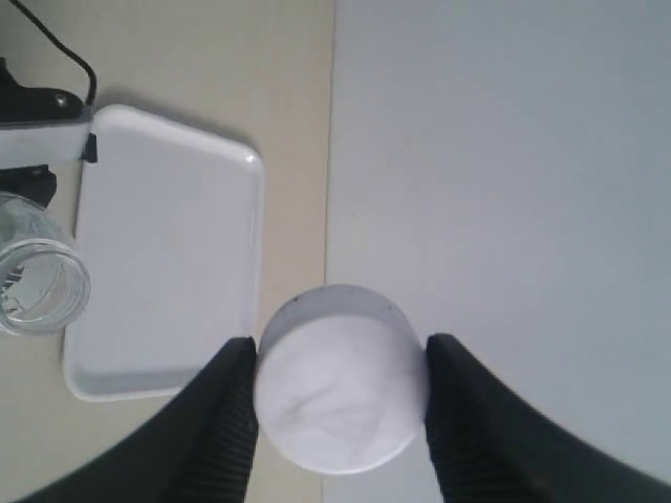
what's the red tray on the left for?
the tray is white, not red

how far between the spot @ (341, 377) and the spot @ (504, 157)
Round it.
18 in or so.

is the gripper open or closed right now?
its fingers are apart, closed around a round white object.

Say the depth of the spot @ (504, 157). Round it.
It's roughly 20 in from the lens.

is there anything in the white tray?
no, it looks empty

